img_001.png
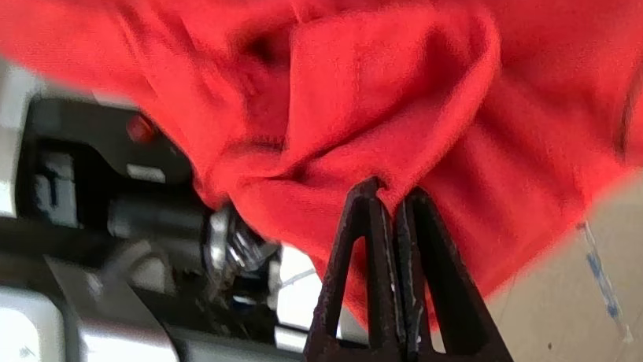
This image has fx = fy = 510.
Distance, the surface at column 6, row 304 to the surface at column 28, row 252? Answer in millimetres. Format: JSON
{"estimate_mm": 88}
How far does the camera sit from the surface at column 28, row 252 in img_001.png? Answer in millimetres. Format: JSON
{"estimate_mm": 351}
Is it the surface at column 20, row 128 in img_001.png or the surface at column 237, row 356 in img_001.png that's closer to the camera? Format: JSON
{"estimate": "surface at column 237, row 356 in img_001.png"}
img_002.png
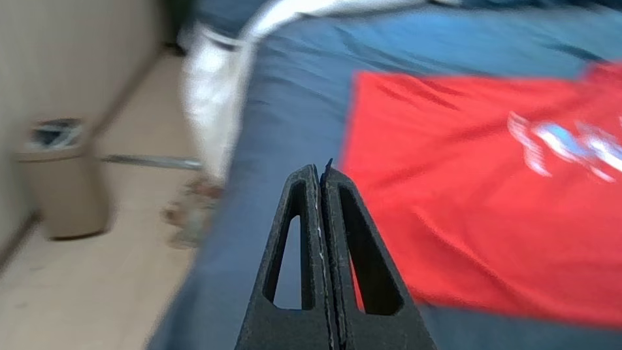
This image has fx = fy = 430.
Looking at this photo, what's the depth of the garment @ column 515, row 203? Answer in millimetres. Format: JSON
{"estimate_mm": 428}
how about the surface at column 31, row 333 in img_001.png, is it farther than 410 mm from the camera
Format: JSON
{"estimate": false}
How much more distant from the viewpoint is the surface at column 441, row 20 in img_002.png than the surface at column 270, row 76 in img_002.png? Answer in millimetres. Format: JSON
{"estimate_mm": 277}
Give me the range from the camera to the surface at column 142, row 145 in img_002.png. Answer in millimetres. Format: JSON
{"estimate_mm": 1446}
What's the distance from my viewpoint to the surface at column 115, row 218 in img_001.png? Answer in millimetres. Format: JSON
{"estimate_mm": 652}
